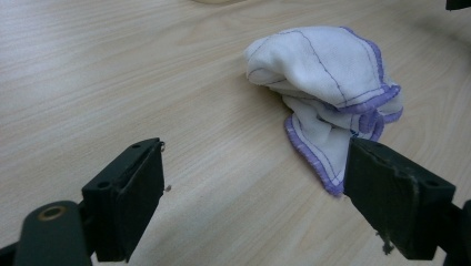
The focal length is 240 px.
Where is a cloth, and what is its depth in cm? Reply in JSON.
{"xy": [318, 63], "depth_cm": 15.0}
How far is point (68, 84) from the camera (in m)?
0.16
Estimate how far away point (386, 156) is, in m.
0.07
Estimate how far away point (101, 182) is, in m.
0.06
